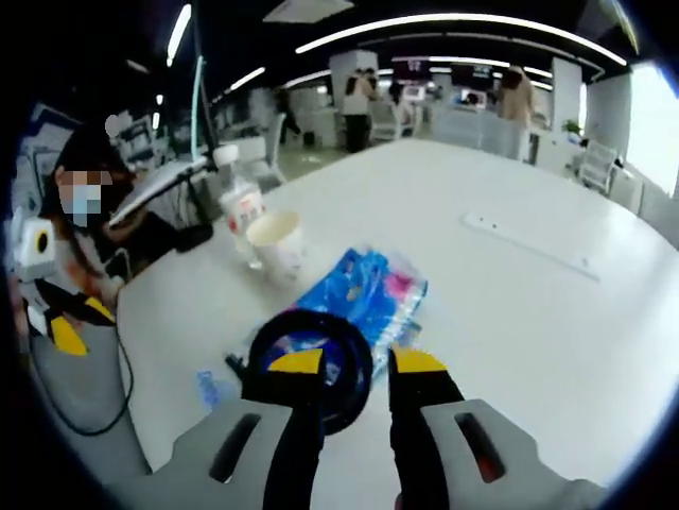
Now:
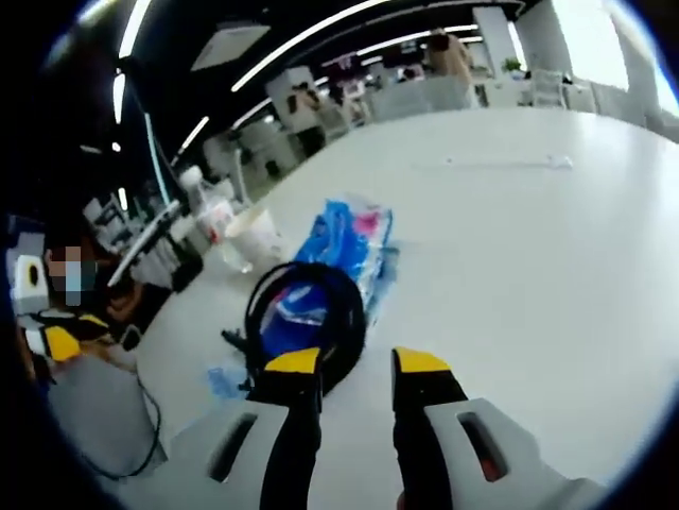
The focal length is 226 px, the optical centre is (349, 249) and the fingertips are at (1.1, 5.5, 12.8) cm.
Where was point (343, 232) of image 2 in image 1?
[374, 290]
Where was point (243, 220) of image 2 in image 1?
[270, 225]
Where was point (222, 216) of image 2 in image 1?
[248, 209]
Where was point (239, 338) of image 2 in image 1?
[241, 365]
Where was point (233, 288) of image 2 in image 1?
[240, 282]
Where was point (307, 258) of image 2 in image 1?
[328, 305]
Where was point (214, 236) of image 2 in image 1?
[234, 226]
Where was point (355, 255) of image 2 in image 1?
[380, 316]
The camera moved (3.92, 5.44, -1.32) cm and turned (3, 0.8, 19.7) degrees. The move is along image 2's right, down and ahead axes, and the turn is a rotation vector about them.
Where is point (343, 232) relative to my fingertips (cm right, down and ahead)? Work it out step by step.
Match in image 1: (374, 290)
Lens distortion: small
Without the rotation = (374, 290) rotated by (-3, -0.8, -19.7) degrees = (386, 292)
Parallax in y = 292 − 232 = 60 px
Pixels from centre = 292 − 249 = 43 px
Depth = (focal length × move down − pixels from centre × move ahead) ÷ parallax = (226 × 5.44 − 43 × (-1.32)) ÷ 60 = (1229.44 − (-56.76)) ÷ 60 = 1286.2 ÷ 60 = 21.4 cm
Right of the camera = (x − centre x) × depth ÷ focal length = (343 − 349) × 21.4 ÷ 226 = -0.6 cm
Down from the camera = (y − centre y) × depth ÷ focal length = (232 − 249) × 21.4 ÷ 226 = -1.6 cm
From the fingertips = (right, down, depth) − fingertips = (-0.6, -1.6, 21.4) − (1.1, 5.5, 12.8) = (-1.7, -7.1, 8.6) cm
Between the fingers? no
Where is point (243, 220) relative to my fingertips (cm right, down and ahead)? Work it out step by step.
Match in image 1: (270, 225)
Lens distortion: small
Without the rotation = (270, 225) rotated by (-3, -0.8, -19.7) degrees = (265, 265)
Parallax in y = 265 − 220 = 45 px
Pixels from centre = 265 − 249 = 16 px
Depth = (focal length × move down − pixels from centre × move ahead) ÷ parallax = (226 × 5.44 − 16 × (-1.32)) ÷ 45 = (1229.44 − (-21.12)) ÷ 45 = 1250.56 ÷ 45 = 27.8 cm
Right of the camera ≈ -14.3 cm
Down from the camera ≈ -3.9 cm
From the fingertips = (right, down, depth) − fingertips = (-14.3, -3.9, 27.8) − (1.1, 5.5, 12.8) = (-15.4, -9.4, 15.0) cm
Between the fingers? no
